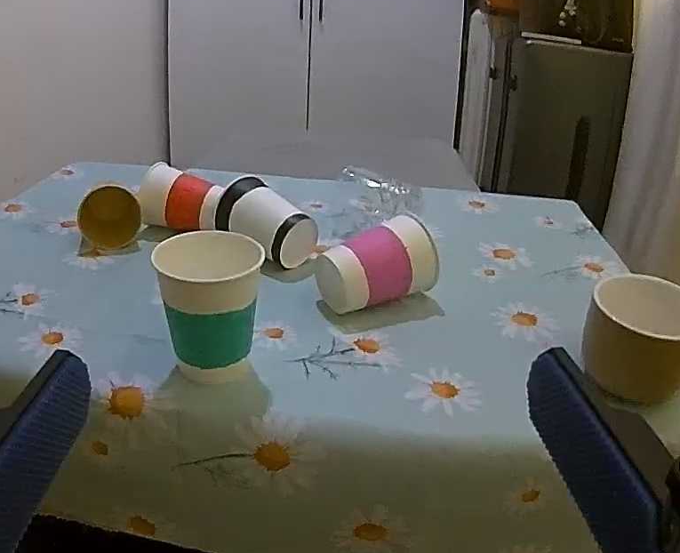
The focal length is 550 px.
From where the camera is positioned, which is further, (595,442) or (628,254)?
(628,254)

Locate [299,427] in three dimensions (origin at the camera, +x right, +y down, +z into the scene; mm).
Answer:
(-26, 99, 348)

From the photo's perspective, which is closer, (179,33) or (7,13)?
(7,13)

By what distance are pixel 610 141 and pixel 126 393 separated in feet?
4.221

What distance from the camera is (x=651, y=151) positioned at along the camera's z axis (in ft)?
3.604

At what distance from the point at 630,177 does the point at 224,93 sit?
1.332 m

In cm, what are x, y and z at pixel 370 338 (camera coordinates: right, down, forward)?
(2.5, 5.0, 44.3)

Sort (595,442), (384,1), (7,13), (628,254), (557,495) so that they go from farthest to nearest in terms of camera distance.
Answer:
(384,1)
(628,254)
(7,13)
(557,495)
(595,442)

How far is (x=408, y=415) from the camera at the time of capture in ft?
1.180

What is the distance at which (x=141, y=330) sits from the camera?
426 mm

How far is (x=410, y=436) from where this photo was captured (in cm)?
34.4

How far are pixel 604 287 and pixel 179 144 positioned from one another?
1.758 metres

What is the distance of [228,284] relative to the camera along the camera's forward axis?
1.091 feet

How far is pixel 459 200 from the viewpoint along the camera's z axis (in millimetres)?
741

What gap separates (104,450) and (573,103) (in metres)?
1.266

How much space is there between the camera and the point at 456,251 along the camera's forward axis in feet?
1.964

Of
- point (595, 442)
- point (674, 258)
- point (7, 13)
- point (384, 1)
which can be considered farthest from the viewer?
point (384, 1)

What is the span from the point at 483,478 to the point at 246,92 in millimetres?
1687

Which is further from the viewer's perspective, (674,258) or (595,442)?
(674,258)

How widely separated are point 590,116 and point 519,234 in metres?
0.786

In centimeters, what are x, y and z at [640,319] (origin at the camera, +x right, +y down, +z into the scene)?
(24.3, 4.1, 39.5)

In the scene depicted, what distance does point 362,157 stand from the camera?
3.405 feet

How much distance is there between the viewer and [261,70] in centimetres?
174.3
